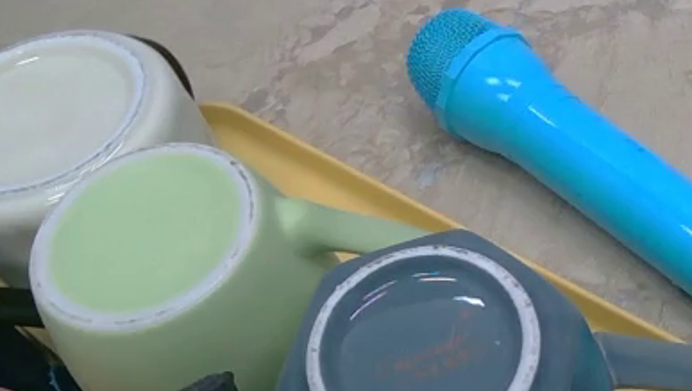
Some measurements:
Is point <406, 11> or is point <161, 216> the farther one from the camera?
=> point <406, 11>
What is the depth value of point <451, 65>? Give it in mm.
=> 300
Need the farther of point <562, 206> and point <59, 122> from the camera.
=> point <562, 206>
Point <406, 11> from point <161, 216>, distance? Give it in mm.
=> 234
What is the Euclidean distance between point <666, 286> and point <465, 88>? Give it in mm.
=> 107
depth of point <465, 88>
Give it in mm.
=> 298
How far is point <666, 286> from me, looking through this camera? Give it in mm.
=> 265
